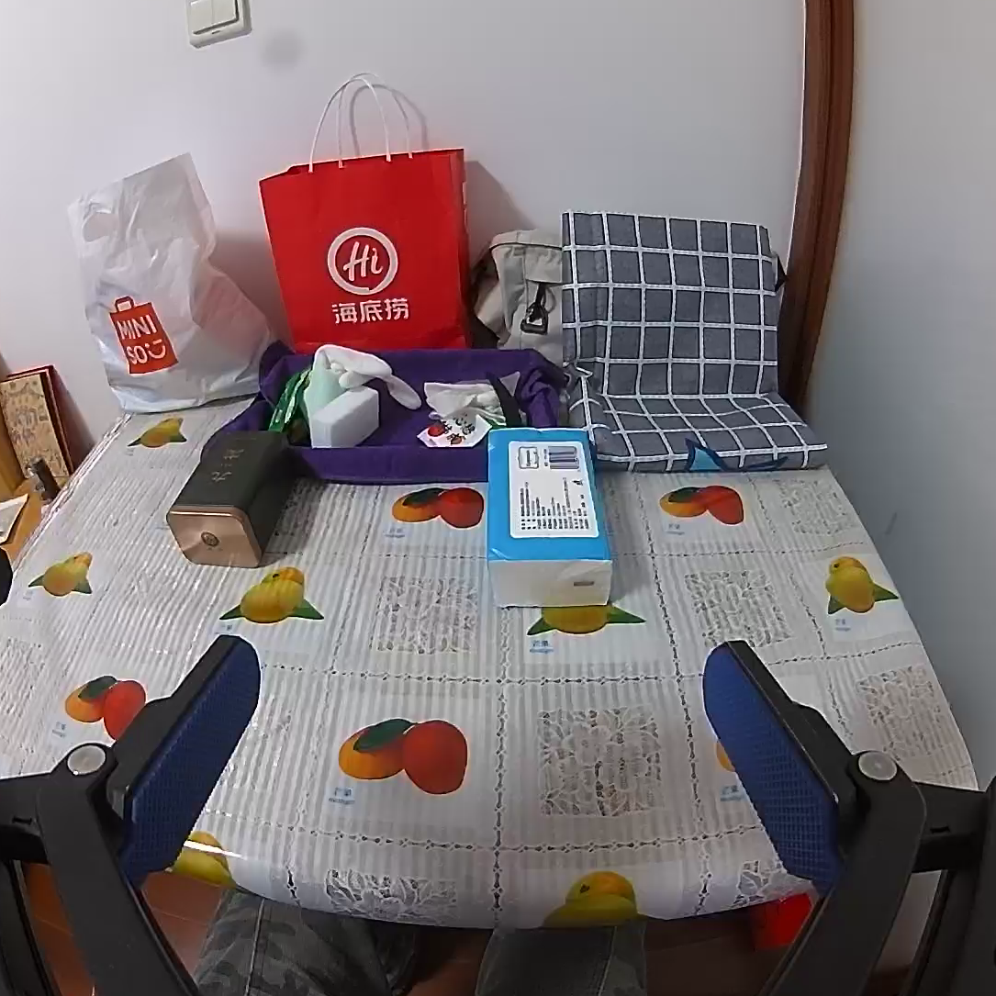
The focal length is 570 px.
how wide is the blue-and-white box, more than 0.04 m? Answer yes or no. yes
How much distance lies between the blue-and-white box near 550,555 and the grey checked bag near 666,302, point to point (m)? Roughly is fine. 0.36
